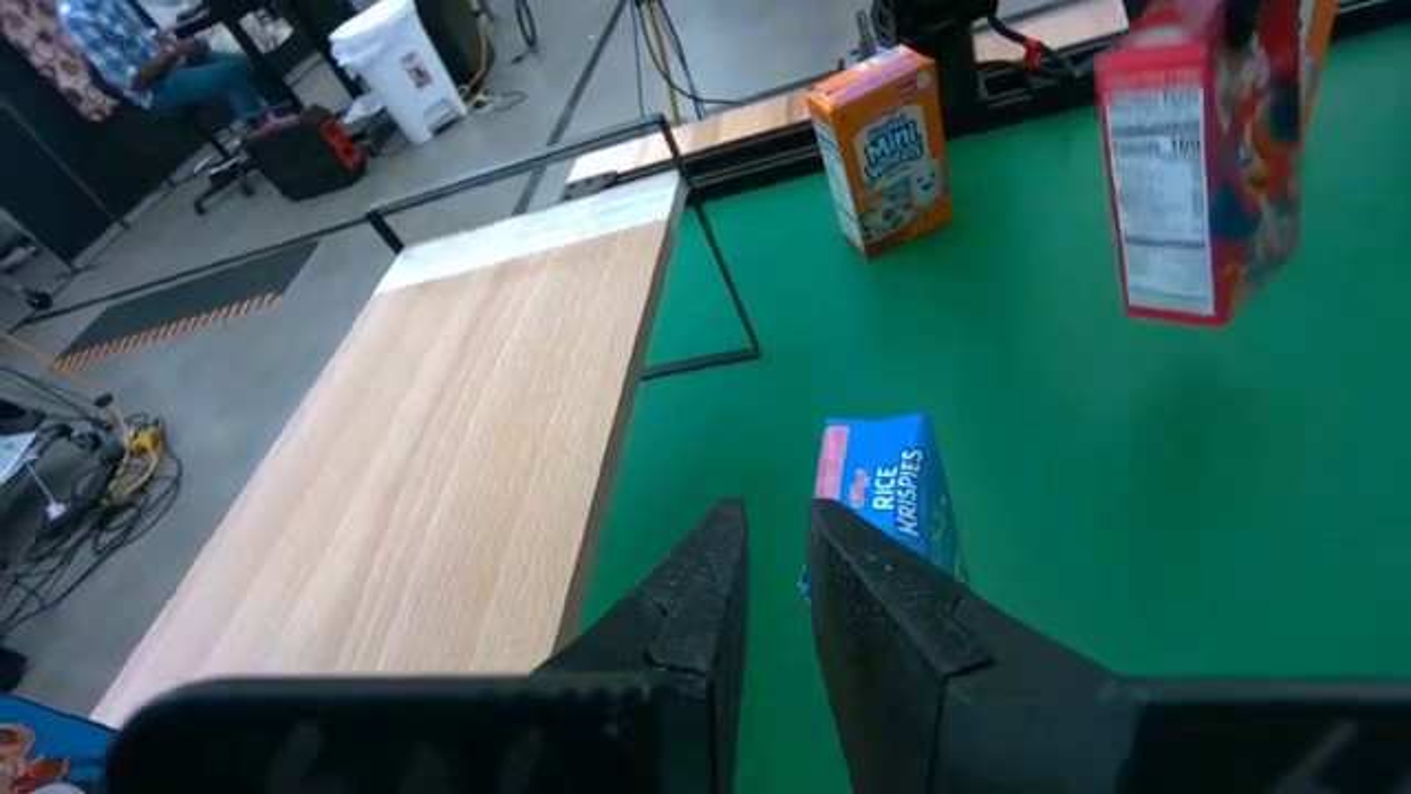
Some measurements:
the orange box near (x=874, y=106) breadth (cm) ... 7.9
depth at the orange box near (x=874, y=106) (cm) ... 44.9
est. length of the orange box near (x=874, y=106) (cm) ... 12.4
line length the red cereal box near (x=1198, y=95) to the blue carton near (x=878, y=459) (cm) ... 17.8
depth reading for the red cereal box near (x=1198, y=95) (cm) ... 25.7
